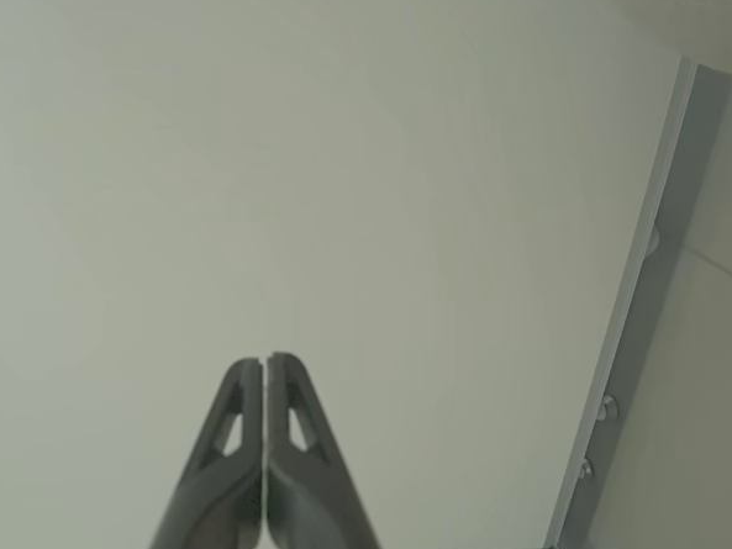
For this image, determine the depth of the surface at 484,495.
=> Its depth is about 84.7 centimeters.
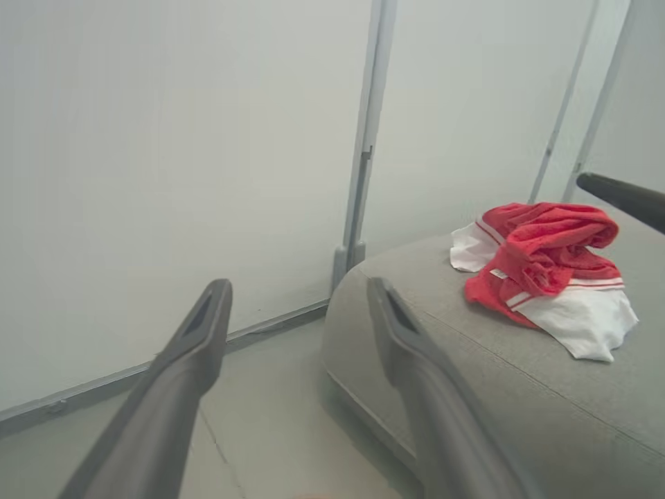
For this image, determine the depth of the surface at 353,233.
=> Its depth is about 92.3 centimeters.
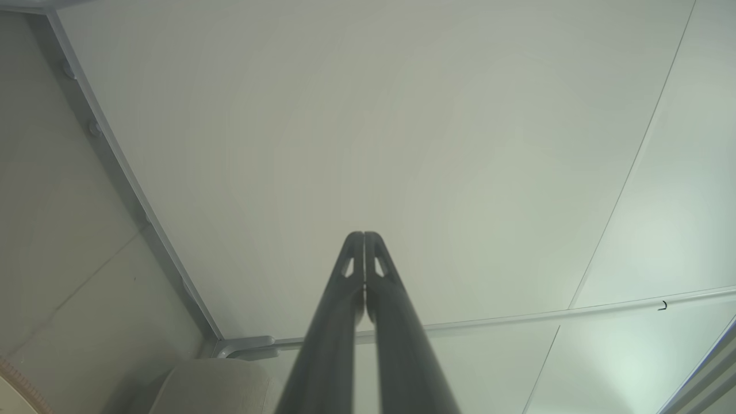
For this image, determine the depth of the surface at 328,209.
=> Its depth is about 64.5 centimeters.
